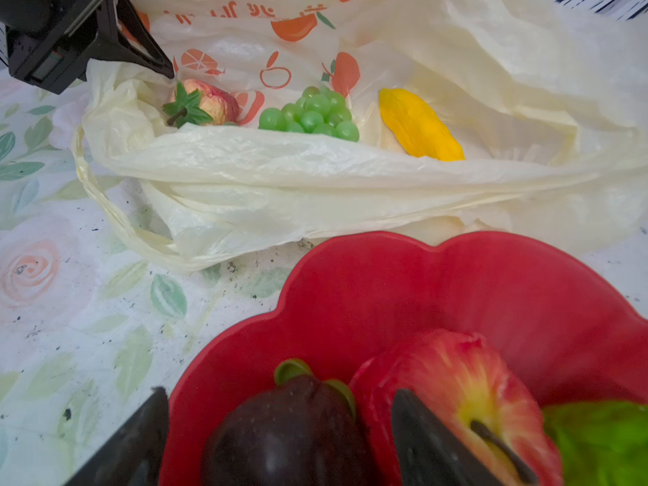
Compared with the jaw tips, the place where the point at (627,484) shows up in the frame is lower.
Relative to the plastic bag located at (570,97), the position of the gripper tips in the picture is lower.
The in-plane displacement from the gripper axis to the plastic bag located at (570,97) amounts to 169 millimetres right and 80 millimetres up.
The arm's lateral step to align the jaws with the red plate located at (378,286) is 55 millimetres right.
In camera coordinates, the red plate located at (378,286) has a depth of 160 millimetres.
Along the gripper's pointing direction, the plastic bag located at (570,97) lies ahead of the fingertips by 122 millimetres.
